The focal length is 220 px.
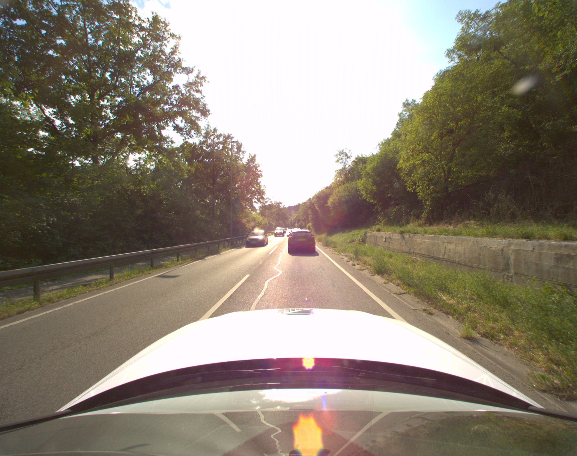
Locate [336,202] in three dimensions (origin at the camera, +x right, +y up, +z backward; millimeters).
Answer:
(5700, 3135, -27937)

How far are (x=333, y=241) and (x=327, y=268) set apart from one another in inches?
460

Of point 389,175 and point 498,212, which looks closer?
point 498,212

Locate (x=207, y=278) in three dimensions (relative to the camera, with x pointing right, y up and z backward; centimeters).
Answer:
(-267, -159, -676)

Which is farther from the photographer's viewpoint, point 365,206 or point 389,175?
point 365,206

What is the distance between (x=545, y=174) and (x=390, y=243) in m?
5.65

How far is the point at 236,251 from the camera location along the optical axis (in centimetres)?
1580

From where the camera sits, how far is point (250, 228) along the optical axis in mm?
44322

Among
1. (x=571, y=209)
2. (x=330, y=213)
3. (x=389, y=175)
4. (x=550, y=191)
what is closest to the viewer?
(x=571, y=209)

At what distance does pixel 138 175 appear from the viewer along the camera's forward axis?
1048 centimetres

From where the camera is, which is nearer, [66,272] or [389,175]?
[66,272]

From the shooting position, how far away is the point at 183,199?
19.4 meters

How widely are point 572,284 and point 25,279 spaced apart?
10.5 metres

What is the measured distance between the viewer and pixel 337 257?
36.1ft

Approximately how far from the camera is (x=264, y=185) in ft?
171

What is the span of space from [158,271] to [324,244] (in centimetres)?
1265

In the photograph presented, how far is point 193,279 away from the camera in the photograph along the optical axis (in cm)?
670

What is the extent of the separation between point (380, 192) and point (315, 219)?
27.2m

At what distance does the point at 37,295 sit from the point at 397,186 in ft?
56.0

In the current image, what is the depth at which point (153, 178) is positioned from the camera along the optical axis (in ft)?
40.0

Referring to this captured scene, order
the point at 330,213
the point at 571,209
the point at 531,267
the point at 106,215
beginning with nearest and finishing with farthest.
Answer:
the point at 531,267
the point at 571,209
the point at 106,215
the point at 330,213

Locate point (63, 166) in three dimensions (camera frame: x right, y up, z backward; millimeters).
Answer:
(-9115, 2366, -8614)

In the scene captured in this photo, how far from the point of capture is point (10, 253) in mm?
7607
